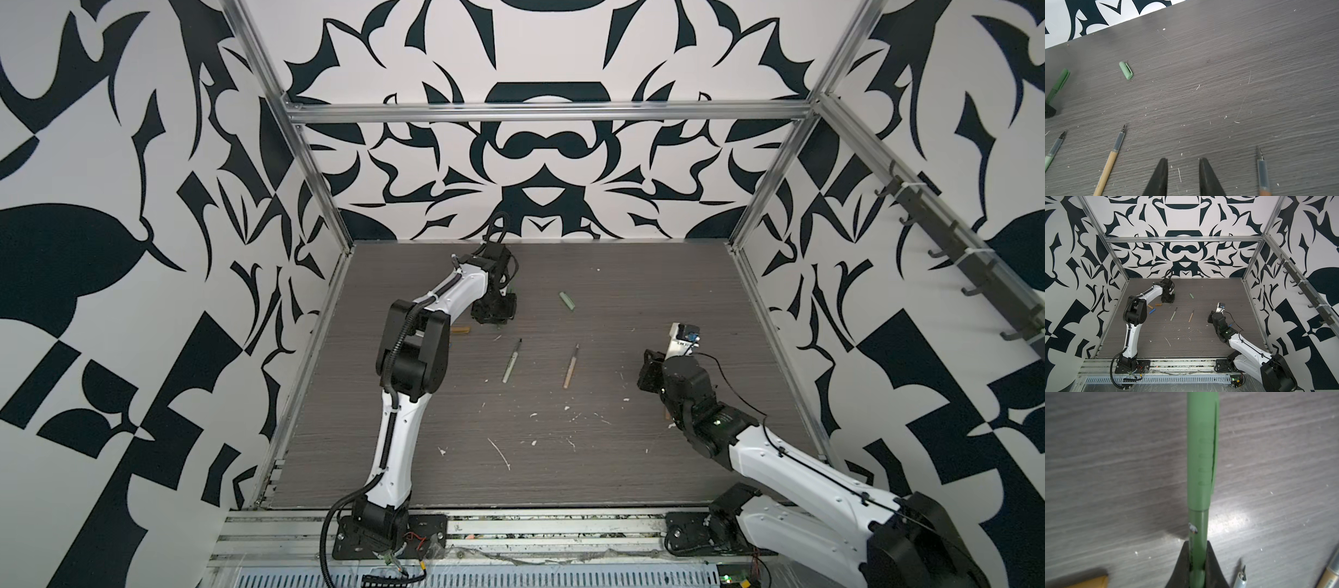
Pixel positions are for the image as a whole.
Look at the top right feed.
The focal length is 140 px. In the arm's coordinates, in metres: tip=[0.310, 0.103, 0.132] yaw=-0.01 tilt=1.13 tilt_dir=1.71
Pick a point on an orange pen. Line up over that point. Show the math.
Orange pen: pixel (1263, 179)
Going straight down, the gripper lands at: (1211, 179)
Error right in the image ≈ 0.063 m
Error up in the image ≈ -0.002 m
Image right, in the arm's axes = (cos(yaw), sin(yaw)) = (cos(-0.01), sin(-0.01)) = (1.000, -0.010)
Image up, in the arm's axes = (-sin(yaw), cos(yaw)) = (0.010, 1.000)
Move = error right × image right + error up × image up = 0.063 × (1.000, -0.010) + (-0.002) × (0.010, 1.000) = (0.063, -0.003) m
Goal = tip + move = (0.310, 0.103) + (0.063, -0.003) = (0.373, 0.100) m
Distance to move = √(0.063² + (-0.003)²) = 0.063 m
Lined up to begin with (within 0.02 m)? 0.063 ≥ 0.02, so no
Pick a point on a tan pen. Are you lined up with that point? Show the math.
Tan pen: pixel (1108, 166)
Going straight down, the gripper lands at: (1211, 179)
Error right in the image ≈ -0.159 m
Error up in the image ≈ 0.021 m
Image right, in the arm's axes = (cos(yaw), sin(yaw)) = (cos(-0.01), sin(-0.01)) = (1.000, -0.010)
Image up, in the arm's axes = (-sin(yaw), cos(yaw)) = (0.010, 1.000)
Move = error right × image right + error up × image up = -0.159 × (1.000, -0.010) + 0.021 × (0.010, 1.000) = (-0.159, 0.023) m
Goal = tip + move = (0.310, 0.103) + (-0.159, 0.023) = (0.151, 0.126) m
Distance to move = √((-0.159)² + 0.023²) = 0.161 m
Lined up (within 0.02 m)? 0.161 ≥ 0.02, so no
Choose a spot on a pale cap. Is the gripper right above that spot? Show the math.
Pale cap: pixel (1125, 70)
Going straight down, the gripper lands at: (1211, 179)
Error right in the image ≈ -0.172 m
Error up in the image ≈ 0.208 m
Image right, in the arm's axes = (cos(yaw), sin(yaw)) = (cos(-0.01), sin(-0.01)) = (1.000, -0.010)
Image up, in the arm's axes = (-sin(yaw), cos(yaw)) = (0.010, 1.000)
Move = error right × image right + error up × image up = -0.172 × (1.000, -0.010) + 0.208 × (0.010, 1.000) = (-0.170, 0.210) m
Goal = tip + move = (0.310, 0.103) + (-0.170, 0.210) = (0.140, 0.313) m
Distance to move = √((-0.170)² + 0.210²) = 0.270 m
Lined up (within 0.02 m)? 0.270 ≥ 0.02, so no
